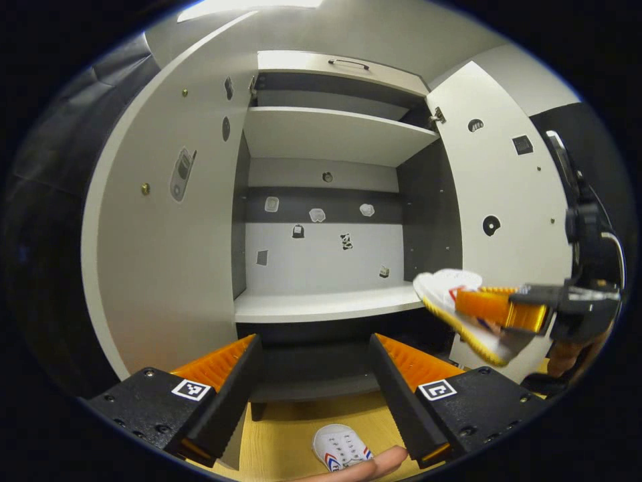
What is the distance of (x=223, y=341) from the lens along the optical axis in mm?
218

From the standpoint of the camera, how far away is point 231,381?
7.6 cm

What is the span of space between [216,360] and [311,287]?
505 millimetres

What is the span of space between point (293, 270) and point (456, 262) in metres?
0.424

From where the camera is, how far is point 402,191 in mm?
644

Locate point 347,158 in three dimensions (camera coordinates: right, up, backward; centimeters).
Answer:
(8.3, 29.0, -62.0)

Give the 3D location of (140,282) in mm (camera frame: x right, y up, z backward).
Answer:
(-97, -25, -83)

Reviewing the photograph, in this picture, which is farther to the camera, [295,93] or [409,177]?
[409,177]

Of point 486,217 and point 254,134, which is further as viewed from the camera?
point 254,134

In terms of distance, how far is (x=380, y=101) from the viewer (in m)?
0.498

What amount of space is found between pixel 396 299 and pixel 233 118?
0.461 metres

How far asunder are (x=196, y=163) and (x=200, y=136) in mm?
31

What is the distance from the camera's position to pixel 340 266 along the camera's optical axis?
0.612m

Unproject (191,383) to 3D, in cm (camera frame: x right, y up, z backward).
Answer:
(-5.5, -6.9, -5.9)

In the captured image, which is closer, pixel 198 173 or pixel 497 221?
pixel 198 173

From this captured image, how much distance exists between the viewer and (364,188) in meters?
0.634

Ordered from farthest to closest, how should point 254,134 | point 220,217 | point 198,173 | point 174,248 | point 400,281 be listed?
point 400,281 > point 254,134 > point 220,217 > point 198,173 > point 174,248

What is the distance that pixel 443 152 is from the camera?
431mm

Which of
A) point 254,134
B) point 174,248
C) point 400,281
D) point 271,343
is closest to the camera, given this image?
point 174,248

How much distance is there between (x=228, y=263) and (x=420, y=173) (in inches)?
21.79

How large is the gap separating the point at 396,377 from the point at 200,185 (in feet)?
0.740

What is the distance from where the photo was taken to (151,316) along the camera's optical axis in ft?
0.287

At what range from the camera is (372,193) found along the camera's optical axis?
63.9 centimetres
